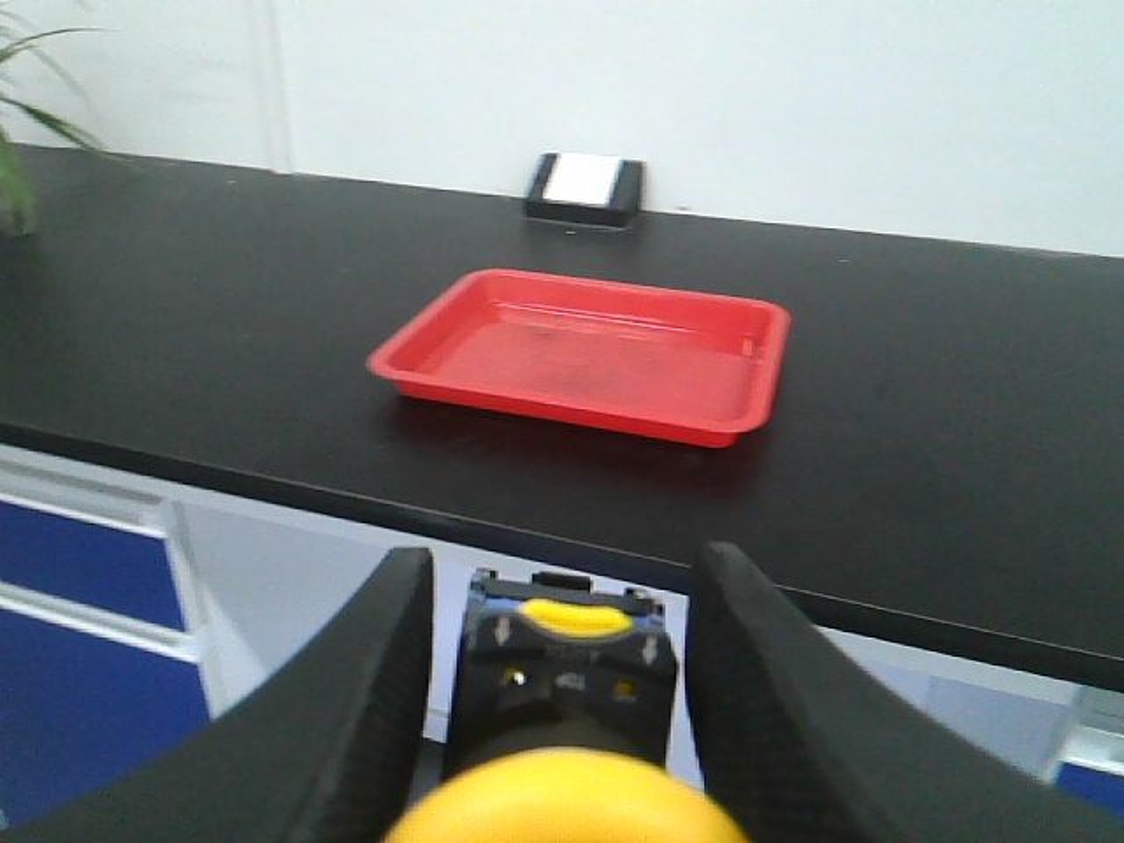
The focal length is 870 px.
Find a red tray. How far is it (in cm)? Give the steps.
Position in the image: (650, 360)
Edge pixels: (412, 319), (775, 380)
Apparent size = √((775 - 412)² + (380 - 319)²) = 368 px
Real size ≈ 33.8 cm
Distance = focal length · real size / apparent size = 870 · 33.8 / 368 = 79.9 cm
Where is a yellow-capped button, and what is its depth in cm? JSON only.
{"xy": [583, 622], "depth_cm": 12.9}
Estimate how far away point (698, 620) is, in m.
0.113
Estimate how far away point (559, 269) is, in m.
1.031
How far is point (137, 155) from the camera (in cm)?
146.0
